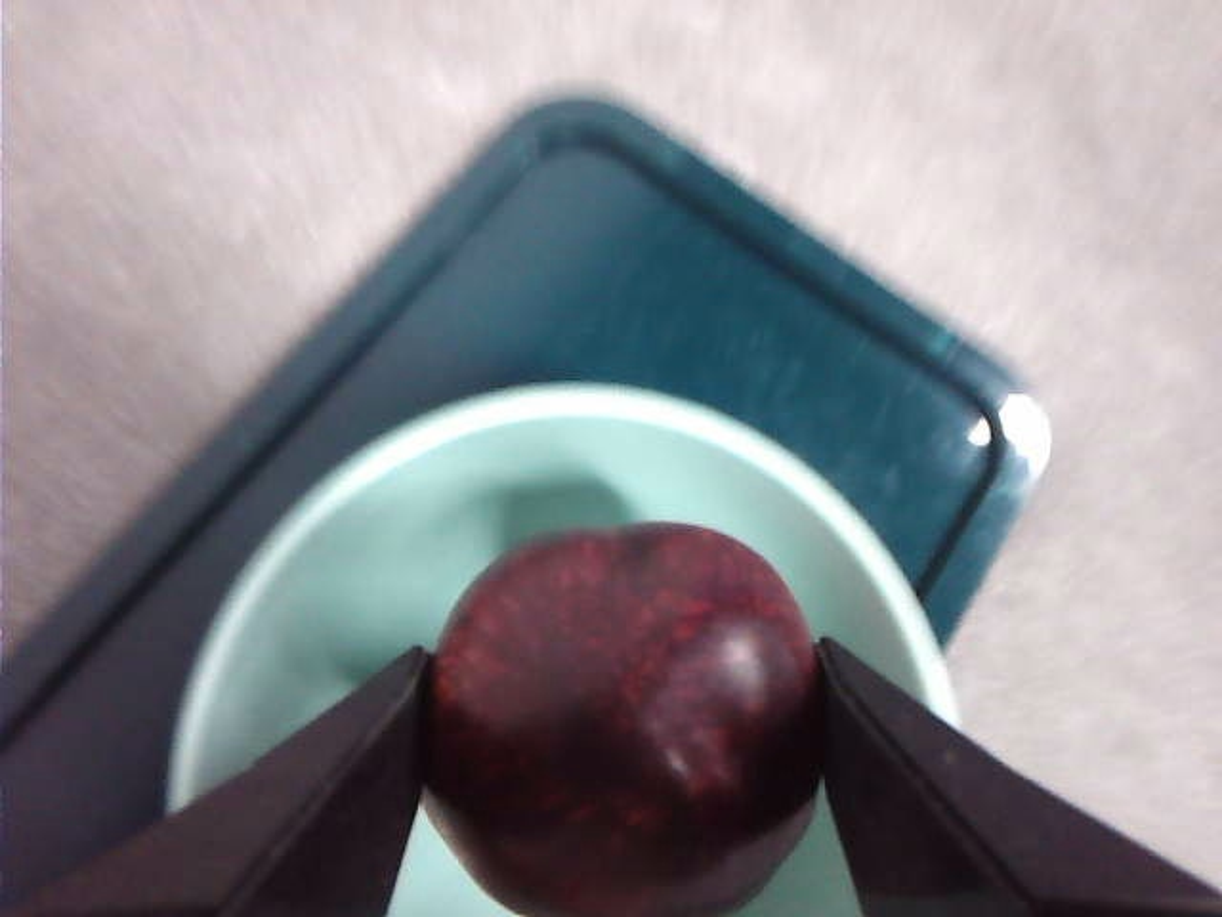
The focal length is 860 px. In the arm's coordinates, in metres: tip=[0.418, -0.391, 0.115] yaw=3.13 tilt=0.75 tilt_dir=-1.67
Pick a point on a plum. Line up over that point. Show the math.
Plum: pixel (627, 736)
Going straight down, the gripper lands at: (632, 668)
Offset right in the picture ~ -0.003 m
Offset up in the picture ~ -0.011 m
Picture right, in the arm's axes = (cos(yaw), sin(yaw)) = (cos(3.13), sin(3.13)) = (-1.000, 0.012)
Picture up, in the arm's axes = (-sin(yaw), cos(yaw)) = (-0.012, -1.000)
Move = offset right * picture right + offset up * picture up = -0.003 * (-1.000, 0.012) + (-0.011) * (-0.012, -1.000) = (0.003, 0.011) m
New position = tip + move = (0.418, -0.391) + (0.003, 0.011) = (0.421, -0.380) m
Distance to move = sqrt(0.003**2 + 0.011**2) = 0.011 m
Lined up already (within 0.02 m)? 0.011 < 0.02, so yes
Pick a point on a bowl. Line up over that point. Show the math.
Bowl: pixel (382, 535)
Going straight down, the gripper lands at: (632, 668)
Offset right in the picture ~ -0.042 m
Offset up in the picture ~ 0.029 m
Picture right, in the arm's axes = (cos(yaw), sin(yaw)) = (cos(3.13), sin(3.13)) = (-1.000, 0.012)
Picture up, in the arm's axes = (-sin(yaw), cos(yaw)) = (-0.012, -1.000)
Move = offset right * picture right + offset up * picture up = -0.042 * (-1.000, 0.012) + 0.029 * (-0.012, -1.000) = (0.042, -0.030) m
New position = tip + move = (0.418, -0.391) + (0.042, -0.030) = (0.460, -0.421) m
Distance to move = sqrt(0.042**2 + (-0.030)**2) = 0.052 m
Lined up already (within 0.02 m)? 0.052 >= 0.02, so no
